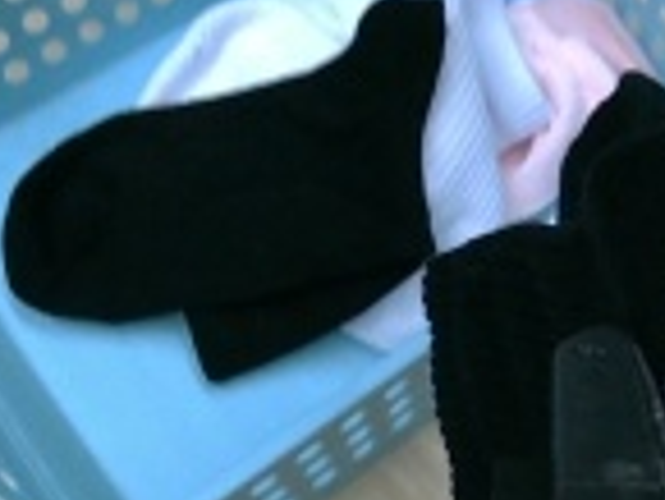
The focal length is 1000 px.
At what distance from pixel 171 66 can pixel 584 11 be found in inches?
6.13

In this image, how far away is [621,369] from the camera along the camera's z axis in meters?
0.096

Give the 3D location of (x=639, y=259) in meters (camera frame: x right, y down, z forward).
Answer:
(0.037, 0.001, 0.118)

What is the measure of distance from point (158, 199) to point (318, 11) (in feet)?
0.323

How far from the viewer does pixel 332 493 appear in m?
0.326

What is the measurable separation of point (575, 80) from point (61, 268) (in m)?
0.195

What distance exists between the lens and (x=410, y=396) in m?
0.298

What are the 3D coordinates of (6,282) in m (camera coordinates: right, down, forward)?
(-0.110, 0.013, 0.384)

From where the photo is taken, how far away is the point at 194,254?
0.363 m

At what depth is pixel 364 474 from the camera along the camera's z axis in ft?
1.088

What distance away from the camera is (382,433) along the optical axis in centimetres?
30.8

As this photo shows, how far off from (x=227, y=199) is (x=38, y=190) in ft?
0.221

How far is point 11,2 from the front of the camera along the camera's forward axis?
379 millimetres

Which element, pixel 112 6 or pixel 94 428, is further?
pixel 112 6

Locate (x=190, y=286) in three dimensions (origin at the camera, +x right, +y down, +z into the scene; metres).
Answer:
(-0.045, 0.013, 0.359)

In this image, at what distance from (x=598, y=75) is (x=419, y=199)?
91 mm

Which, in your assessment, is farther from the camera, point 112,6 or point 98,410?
point 112,6

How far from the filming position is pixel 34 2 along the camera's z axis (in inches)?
15.12

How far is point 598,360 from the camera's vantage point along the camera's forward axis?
100 millimetres

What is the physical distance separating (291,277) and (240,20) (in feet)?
0.359
